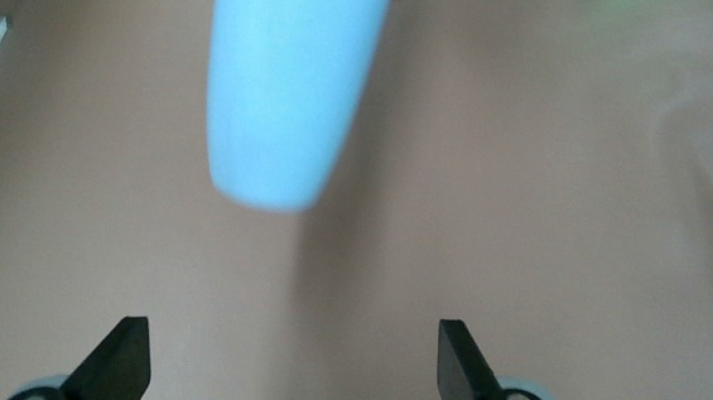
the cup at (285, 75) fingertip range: 9.9 centimeters.
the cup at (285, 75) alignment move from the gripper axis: Left: 0.7 centimeters and up: 8.7 centimeters.
